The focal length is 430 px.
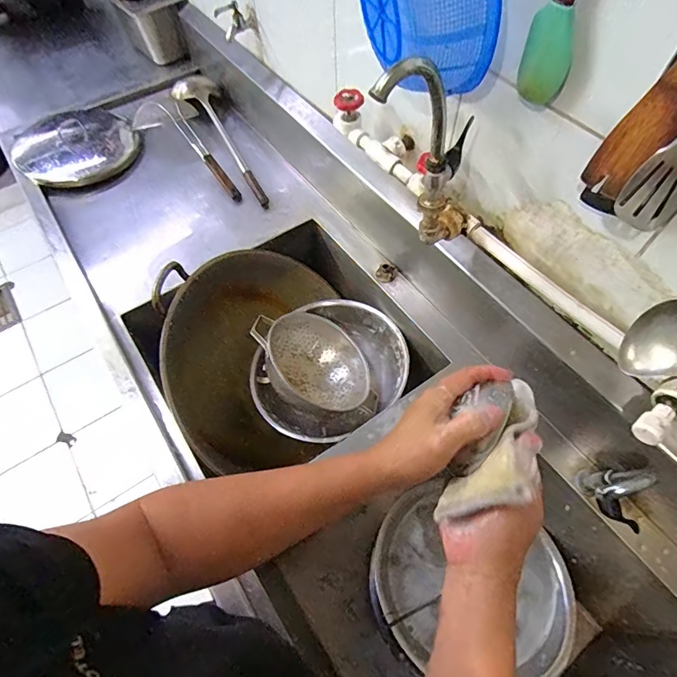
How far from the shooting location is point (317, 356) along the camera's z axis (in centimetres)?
97.9

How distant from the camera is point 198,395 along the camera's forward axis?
3.026 feet

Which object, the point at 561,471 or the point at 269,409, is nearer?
the point at 561,471

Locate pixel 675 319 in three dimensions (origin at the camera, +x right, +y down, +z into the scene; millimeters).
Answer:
(350, -20, 449)

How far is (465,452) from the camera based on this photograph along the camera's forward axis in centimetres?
38.5

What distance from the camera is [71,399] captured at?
1.61m

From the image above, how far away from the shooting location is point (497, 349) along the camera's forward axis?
0.77m

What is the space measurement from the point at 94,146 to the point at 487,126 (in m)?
1.01

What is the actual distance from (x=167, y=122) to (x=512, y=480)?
3.942 ft

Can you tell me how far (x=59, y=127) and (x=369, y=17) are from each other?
1.03 m

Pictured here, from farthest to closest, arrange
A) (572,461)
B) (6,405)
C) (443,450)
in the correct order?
1. (6,405)
2. (572,461)
3. (443,450)

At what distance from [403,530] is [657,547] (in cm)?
39.0

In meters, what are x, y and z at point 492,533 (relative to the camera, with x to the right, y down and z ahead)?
(0.130, 0.165, 0.365)

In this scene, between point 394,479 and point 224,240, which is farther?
point 224,240

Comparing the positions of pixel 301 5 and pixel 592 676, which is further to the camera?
pixel 301 5

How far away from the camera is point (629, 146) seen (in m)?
0.39

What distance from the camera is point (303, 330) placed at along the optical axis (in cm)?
95.9

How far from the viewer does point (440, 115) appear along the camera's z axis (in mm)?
471

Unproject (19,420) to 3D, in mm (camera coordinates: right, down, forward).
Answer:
(-1169, 301, 1586)

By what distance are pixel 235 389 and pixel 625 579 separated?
880mm

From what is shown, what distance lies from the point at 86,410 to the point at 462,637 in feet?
5.28

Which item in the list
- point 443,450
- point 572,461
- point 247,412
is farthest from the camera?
point 247,412

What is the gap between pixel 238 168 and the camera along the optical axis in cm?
106.0
